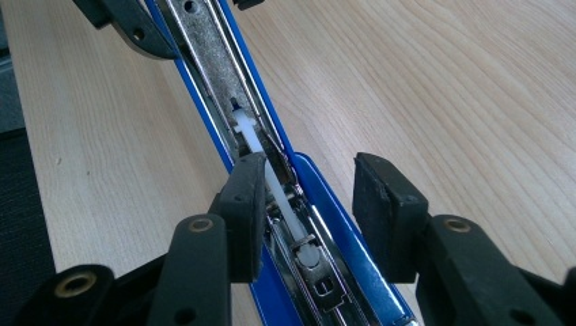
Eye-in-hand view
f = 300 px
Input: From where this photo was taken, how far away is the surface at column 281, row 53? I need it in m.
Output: About 0.177 m.
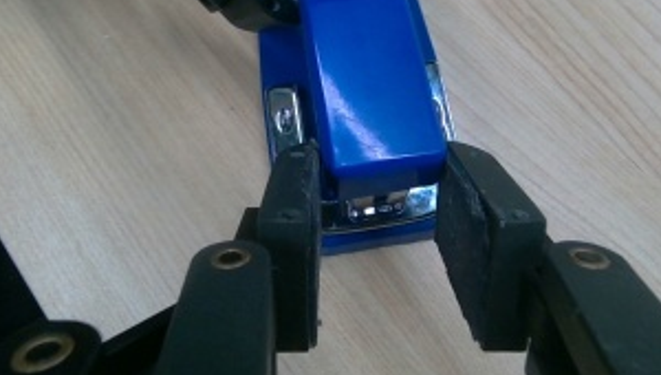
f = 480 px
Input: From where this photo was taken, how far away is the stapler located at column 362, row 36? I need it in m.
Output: About 0.094 m.
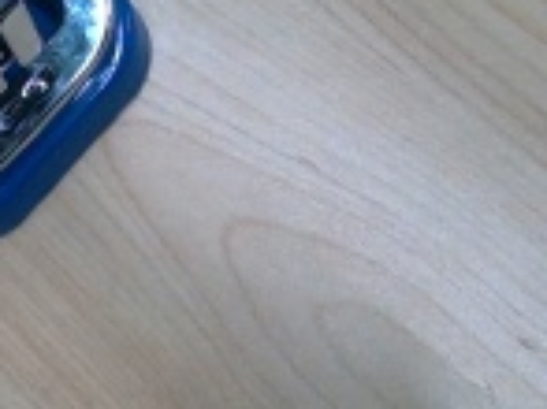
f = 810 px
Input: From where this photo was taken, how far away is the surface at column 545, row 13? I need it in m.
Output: About 0.162 m.
